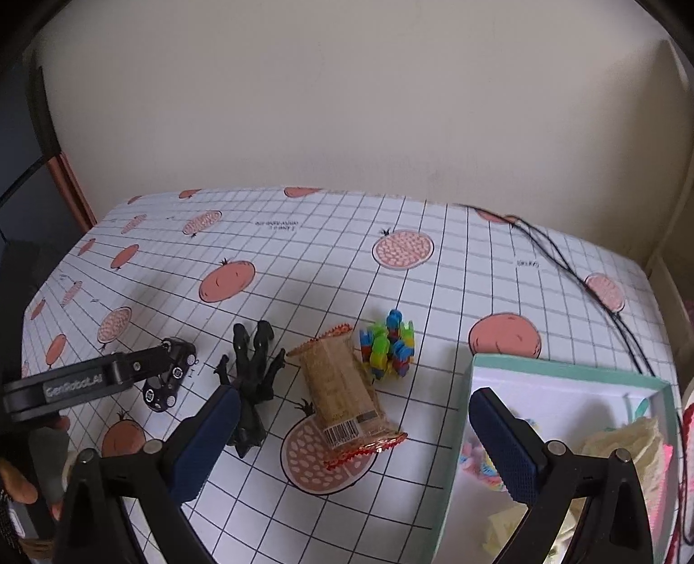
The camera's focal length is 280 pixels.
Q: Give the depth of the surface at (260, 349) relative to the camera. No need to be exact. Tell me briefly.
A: Estimated at 20 cm.
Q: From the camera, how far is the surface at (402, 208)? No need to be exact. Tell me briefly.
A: Depth: 35 cm.
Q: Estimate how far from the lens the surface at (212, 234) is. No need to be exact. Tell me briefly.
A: About 37 cm.
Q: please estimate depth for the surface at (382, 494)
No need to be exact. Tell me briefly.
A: I'd say 14 cm.
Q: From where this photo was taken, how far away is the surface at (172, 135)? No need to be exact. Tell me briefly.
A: Depth: 52 cm.
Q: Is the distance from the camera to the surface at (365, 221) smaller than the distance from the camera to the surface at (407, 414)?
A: no
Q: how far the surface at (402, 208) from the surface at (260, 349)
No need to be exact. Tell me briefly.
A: My estimate is 25 cm.
